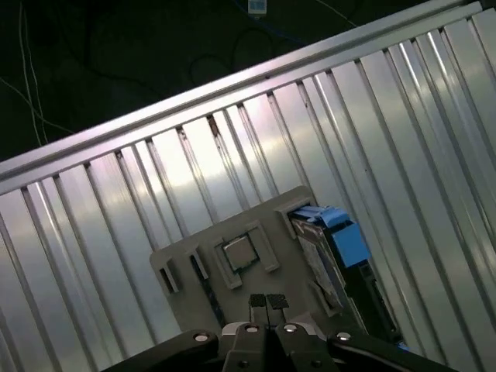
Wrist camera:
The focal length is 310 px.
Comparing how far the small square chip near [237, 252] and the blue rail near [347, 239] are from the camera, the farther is the small square chip.
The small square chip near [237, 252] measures 32 mm across.
